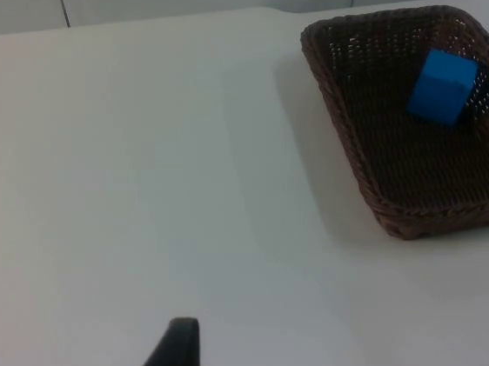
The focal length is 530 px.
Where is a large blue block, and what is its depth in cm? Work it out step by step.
Pixel: (444, 87)
Edges: (432, 120), (455, 56)
Size in pixels = sqrt((455 - 432)**2 + (120 - 56)**2) = 68 px
Actual size ~ 6.6 cm
Depth = focal length * actual size / size in pixels = 530 * 6.6 / 68 = 51.4 cm
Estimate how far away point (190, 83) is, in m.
0.64
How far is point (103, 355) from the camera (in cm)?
42.1
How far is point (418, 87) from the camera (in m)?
0.54
